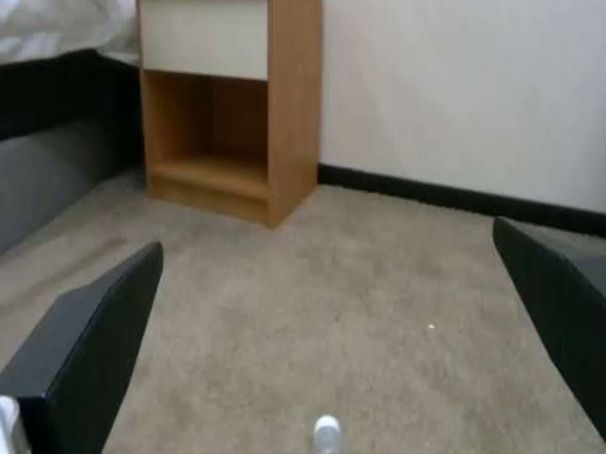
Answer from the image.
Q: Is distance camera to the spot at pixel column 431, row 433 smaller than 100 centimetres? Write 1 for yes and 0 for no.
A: 1
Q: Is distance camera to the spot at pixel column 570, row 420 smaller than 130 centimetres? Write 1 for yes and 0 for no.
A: 1
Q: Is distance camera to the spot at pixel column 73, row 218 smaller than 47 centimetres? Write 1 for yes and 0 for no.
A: 0
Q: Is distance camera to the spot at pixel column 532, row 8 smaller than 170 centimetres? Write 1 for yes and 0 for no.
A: 1
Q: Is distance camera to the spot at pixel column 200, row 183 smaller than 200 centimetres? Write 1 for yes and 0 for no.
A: 1
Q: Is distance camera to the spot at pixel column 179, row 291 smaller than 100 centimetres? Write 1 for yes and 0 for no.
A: 1
